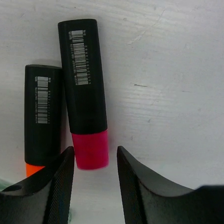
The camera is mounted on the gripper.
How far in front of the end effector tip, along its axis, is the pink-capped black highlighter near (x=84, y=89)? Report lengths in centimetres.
1.6 centimeters
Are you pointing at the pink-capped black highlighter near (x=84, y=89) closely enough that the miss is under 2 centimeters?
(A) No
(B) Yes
A
